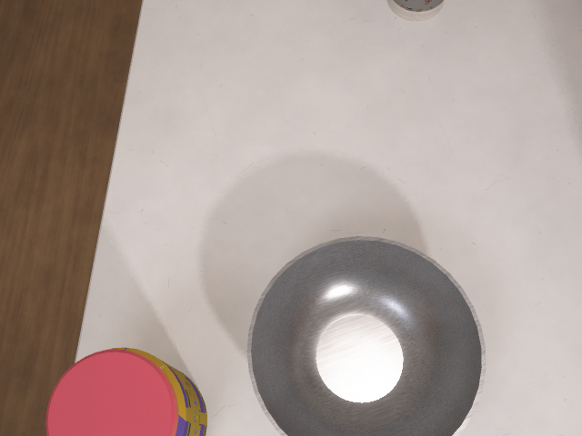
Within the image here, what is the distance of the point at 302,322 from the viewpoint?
55.3 centimetres

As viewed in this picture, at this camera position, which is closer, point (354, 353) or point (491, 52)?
point (354, 353)

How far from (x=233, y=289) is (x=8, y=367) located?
2.621 feet

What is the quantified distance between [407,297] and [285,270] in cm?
10.4

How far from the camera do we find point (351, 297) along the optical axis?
0.562 metres

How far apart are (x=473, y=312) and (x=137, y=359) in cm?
24.2

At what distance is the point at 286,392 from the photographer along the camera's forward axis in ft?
1.728

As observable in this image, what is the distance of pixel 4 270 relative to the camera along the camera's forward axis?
1254 millimetres

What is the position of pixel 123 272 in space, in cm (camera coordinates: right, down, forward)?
(-14.3, 4.7, 57.9)

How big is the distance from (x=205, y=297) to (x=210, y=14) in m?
0.277

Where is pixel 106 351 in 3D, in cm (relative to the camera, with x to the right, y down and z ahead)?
(-11.7, 8.5, 43.1)

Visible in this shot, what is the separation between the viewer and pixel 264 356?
523 mm

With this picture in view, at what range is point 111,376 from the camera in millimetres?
426

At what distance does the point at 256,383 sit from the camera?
495 mm

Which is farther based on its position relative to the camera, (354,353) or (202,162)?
(202,162)

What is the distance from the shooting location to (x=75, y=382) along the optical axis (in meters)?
0.425

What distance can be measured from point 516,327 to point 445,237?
0.091 meters

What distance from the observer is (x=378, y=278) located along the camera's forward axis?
55.4cm

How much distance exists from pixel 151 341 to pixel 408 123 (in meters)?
0.294

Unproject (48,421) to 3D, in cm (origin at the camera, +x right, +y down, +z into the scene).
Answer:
(-15.0, 12.6, 41.8)
